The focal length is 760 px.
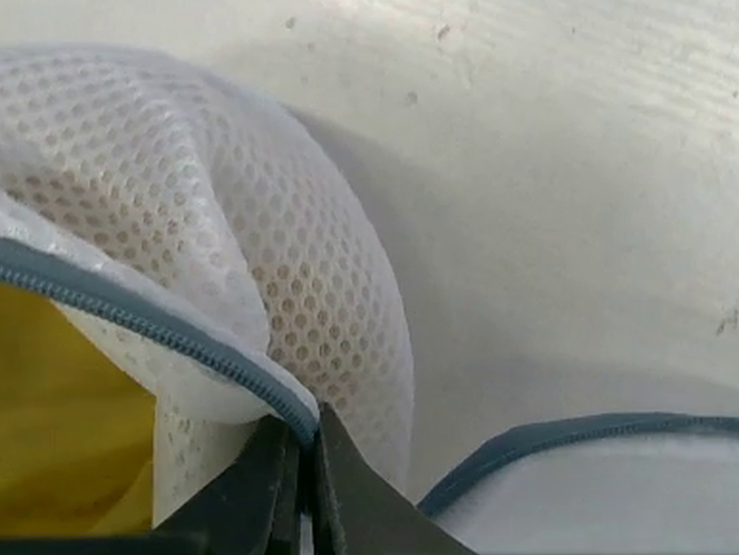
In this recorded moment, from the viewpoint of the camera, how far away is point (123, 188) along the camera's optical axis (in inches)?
4.90

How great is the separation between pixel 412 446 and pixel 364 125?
93 millimetres

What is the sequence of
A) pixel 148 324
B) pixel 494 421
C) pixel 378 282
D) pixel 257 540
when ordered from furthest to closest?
1. pixel 494 421
2. pixel 378 282
3. pixel 148 324
4. pixel 257 540

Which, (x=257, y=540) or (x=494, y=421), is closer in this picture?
(x=257, y=540)

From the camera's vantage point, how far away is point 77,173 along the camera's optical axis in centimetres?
12.3

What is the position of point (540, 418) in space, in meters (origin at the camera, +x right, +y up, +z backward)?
(0.046, -0.038, -0.206)

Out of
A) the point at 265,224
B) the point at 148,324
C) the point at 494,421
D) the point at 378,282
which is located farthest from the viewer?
the point at 494,421

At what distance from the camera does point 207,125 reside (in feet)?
0.453

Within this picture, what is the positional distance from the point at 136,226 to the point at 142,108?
0.022 metres

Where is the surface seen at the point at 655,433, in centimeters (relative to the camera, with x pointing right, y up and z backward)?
(7.3, -4.0, -19.7)

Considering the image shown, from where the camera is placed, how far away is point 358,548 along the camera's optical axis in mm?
76

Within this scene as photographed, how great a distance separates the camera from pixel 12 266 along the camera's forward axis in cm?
10.4

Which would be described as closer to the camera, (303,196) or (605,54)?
(303,196)

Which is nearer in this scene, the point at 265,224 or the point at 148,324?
the point at 148,324

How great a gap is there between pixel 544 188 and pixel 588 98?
0.024m

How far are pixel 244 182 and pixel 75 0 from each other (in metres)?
0.140

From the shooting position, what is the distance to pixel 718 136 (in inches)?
7.19

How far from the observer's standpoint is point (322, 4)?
210 millimetres

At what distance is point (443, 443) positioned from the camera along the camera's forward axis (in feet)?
0.710

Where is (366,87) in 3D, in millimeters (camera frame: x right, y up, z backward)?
(-1, 52, -209)

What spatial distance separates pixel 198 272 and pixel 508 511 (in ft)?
0.428

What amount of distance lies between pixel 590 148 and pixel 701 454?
8.2 cm

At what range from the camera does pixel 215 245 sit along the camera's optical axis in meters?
0.126
